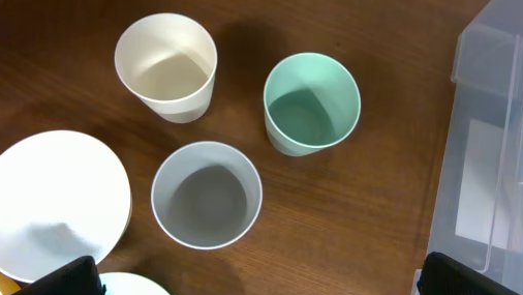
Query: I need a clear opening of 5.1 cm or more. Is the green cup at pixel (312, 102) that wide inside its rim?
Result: yes
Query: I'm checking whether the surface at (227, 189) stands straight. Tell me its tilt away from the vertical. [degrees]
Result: 78°
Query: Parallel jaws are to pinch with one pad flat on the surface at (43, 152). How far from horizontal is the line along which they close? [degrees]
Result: 31°
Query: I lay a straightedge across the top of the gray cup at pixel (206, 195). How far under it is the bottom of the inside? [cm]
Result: 8.1 cm
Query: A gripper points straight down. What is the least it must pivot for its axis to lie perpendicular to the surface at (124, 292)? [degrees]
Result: 36°
